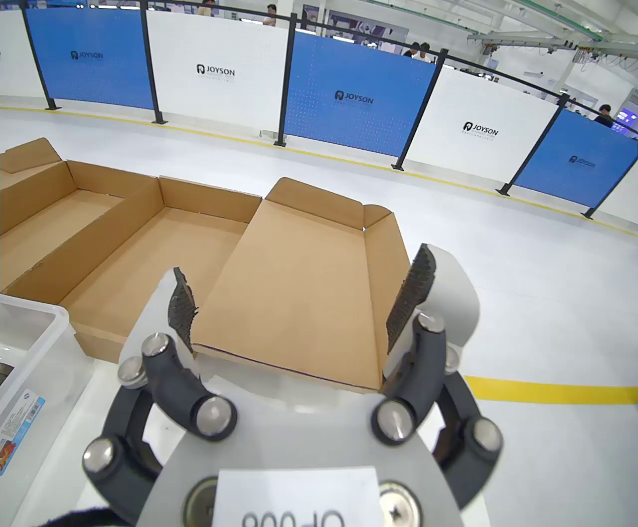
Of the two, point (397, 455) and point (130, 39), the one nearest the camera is point (397, 455).
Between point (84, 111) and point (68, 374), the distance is 3.4 meters.
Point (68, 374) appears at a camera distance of 0.2 meters.
